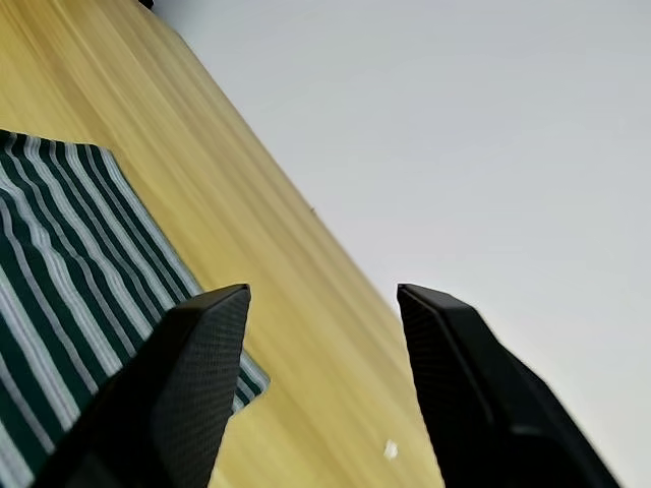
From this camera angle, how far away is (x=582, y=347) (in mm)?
599

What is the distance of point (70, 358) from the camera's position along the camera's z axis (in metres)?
0.186

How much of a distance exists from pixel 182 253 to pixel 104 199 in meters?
0.083

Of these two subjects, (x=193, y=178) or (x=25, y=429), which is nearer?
(x=25, y=429)

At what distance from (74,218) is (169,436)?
0.270 meters

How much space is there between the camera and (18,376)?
0.161 m

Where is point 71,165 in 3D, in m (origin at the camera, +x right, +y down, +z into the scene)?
(-0.236, -0.090, 0.285)

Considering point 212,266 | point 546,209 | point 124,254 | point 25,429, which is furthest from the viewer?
point 546,209

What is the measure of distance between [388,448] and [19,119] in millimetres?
516

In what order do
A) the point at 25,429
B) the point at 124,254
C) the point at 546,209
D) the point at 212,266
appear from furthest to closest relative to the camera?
the point at 546,209 → the point at 212,266 → the point at 124,254 → the point at 25,429

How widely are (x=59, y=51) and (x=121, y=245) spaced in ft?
1.039

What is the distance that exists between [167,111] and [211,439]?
0.579 meters

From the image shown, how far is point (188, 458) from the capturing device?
0.212 feet

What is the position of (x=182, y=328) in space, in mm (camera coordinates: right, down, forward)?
(-31, 14, 67)

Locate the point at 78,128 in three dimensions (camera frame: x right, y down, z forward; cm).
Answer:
(-26.0, -14.1, 32.4)

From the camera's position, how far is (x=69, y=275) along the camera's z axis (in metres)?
0.216

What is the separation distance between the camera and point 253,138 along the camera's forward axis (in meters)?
0.798

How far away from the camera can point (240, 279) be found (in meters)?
0.376

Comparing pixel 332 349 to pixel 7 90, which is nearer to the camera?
pixel 7 90

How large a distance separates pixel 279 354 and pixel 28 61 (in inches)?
16.58

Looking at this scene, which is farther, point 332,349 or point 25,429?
point 332,349

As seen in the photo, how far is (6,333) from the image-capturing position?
0.168m

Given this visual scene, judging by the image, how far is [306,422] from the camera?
30.6 centimetres
